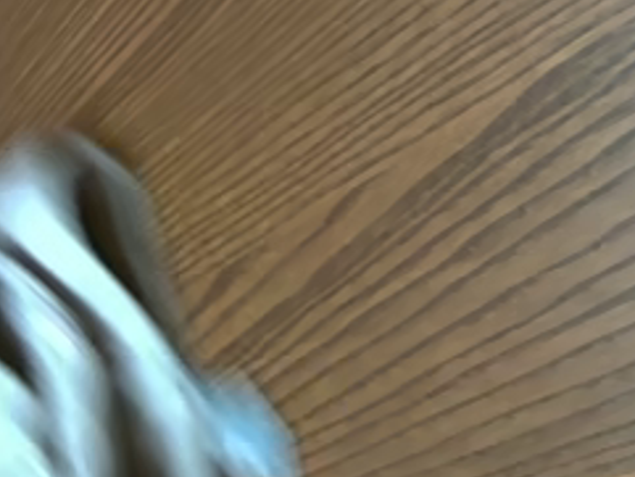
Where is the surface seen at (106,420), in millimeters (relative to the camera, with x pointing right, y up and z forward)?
(-96, -84, 402)

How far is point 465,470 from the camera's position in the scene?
0.947 ft

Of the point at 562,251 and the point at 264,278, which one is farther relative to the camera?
the point at 264,278

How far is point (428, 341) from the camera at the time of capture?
29.0 centimetres

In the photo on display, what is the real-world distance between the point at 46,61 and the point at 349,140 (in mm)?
174

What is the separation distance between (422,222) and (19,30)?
22.9cm

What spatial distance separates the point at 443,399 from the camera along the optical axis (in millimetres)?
290

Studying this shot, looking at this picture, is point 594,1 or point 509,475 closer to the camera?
point 594,1

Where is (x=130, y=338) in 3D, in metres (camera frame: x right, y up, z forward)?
(-0.081, -0.045, 0.386)

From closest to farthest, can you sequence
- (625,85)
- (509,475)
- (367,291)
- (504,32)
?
1. (625,85)
2. (504,32)
3. (509,475)
4. (367,291)

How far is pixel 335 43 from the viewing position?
0.969 feet

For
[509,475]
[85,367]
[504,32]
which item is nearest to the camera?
[504,32]

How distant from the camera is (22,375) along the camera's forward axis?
0.41 m

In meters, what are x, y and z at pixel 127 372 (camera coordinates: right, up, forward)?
(-0.084, -0.061, 0.395)

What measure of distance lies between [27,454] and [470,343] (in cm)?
24.5

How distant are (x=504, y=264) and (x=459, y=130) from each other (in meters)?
0.04

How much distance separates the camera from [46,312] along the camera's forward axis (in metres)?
0.40

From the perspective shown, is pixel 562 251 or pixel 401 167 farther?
pixel 401 167

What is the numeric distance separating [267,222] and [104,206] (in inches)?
3.91

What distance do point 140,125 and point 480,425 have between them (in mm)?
189

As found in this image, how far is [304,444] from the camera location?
1.116 feet

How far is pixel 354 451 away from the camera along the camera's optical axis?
1.056ft

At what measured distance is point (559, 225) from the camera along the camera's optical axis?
251mm
